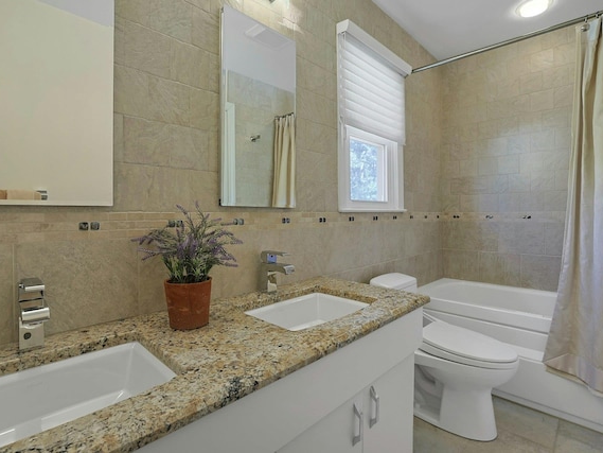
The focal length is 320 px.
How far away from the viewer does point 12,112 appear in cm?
79

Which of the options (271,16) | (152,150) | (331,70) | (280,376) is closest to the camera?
(280,376)

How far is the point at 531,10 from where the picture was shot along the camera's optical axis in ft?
7.21

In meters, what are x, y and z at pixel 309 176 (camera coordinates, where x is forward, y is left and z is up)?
(1.64, -0.04, 0.26)

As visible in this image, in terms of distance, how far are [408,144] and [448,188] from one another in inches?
31.0

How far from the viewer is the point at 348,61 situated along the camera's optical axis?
6.25 feet

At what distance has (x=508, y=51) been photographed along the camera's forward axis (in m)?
2.70

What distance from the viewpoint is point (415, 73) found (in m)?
2.62

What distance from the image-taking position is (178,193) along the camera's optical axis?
1113 mm

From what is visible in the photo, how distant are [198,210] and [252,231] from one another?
0.29 metres

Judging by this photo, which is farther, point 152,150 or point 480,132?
point 480,132

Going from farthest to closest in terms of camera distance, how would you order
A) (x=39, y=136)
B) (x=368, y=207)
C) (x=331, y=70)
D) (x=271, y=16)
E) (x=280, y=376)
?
(x=368, y=207) > (x=331, y=70) > (x=271, y=16) > (x=39, y=136) > (x=280, y=376)

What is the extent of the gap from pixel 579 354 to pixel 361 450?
152cm

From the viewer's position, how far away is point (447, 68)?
302cm

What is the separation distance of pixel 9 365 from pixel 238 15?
136 cm

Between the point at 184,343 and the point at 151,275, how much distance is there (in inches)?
13.3

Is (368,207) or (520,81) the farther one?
(520,81)

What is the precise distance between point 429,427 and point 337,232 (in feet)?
4.00

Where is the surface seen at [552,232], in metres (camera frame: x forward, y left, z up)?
(2.50, -1.95, -0.05)

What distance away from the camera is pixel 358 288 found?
55.9 inches

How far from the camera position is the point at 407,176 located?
2.48 m

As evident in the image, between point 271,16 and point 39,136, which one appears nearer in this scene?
point 39,136

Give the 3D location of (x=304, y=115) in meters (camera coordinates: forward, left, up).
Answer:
(1.62, -0.02, 0.57)
